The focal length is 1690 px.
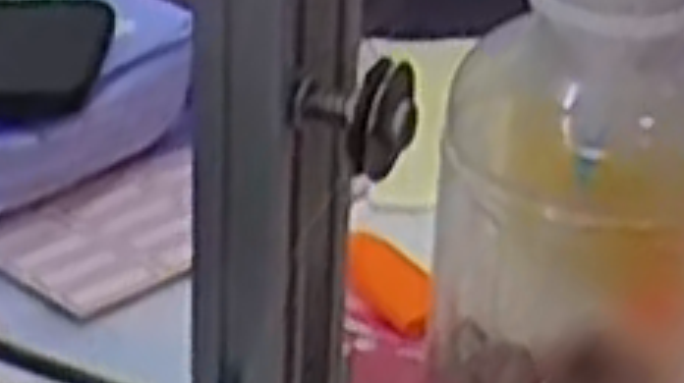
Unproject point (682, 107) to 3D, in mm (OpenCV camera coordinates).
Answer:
(83, -20, 406)

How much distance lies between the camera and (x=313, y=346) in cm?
38.5

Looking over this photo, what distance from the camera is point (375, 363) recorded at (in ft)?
1.673

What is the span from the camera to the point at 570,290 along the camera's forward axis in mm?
440

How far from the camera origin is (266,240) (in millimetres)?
353

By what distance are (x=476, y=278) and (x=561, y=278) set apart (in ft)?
0.076

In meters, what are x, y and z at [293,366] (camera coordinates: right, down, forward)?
(-0.011, 0.039, 0.376)

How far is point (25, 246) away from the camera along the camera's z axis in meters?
0.576

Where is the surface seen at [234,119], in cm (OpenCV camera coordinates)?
(-2.1, -1.4, 33.8)

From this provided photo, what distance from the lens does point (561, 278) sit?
1.438 feet

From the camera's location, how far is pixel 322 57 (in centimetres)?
34.6

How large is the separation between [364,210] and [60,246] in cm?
10.2

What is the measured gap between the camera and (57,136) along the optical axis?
0.548m

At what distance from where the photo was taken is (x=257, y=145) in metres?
0.340
